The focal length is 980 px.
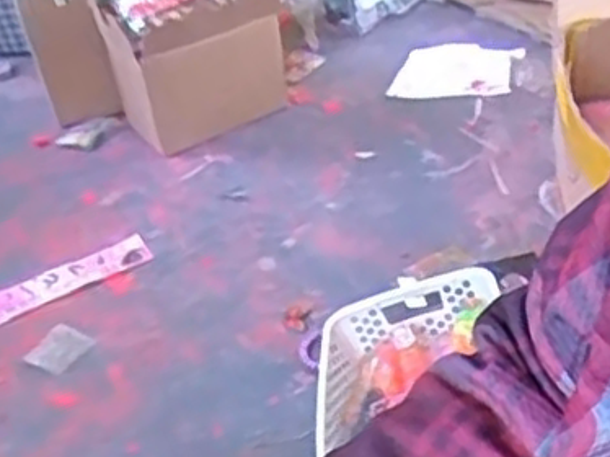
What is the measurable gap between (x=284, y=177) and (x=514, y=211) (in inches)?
13.63

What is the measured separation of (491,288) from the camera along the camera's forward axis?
39.90 inches

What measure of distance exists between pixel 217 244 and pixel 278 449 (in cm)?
38.2

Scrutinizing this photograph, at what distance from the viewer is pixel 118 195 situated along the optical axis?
1.47m

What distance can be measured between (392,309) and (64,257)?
1.681ft

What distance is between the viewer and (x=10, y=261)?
1370mm

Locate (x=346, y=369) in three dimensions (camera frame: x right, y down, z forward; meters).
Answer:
(0.044, 0.149, 1.037)

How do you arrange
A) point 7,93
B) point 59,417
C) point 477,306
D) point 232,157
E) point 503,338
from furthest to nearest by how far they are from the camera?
point 7,93, point 232,157, point 59,417, point 477,306, point 503,338

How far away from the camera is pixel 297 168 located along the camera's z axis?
4.794 ft

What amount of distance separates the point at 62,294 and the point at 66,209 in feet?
0.61

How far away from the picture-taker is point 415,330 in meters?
1.04

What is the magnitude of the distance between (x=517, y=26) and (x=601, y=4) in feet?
0.51

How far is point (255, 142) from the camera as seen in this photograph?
1.54 m

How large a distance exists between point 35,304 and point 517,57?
0.86 m

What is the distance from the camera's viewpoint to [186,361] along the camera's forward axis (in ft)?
3.85

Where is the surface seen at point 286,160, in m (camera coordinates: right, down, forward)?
(-0.027, -0.102, 1.487)

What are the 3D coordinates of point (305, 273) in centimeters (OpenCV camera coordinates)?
(0.2, 5.8, 127.9)

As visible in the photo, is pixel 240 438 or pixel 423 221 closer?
pixel 240 438

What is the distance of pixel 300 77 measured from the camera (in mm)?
1672

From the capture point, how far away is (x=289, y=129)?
61.47 inches

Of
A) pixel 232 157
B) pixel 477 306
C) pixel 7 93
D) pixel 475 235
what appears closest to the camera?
pixel 477 306

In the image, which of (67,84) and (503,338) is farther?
(67,84)

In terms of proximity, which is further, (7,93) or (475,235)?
(7,93)
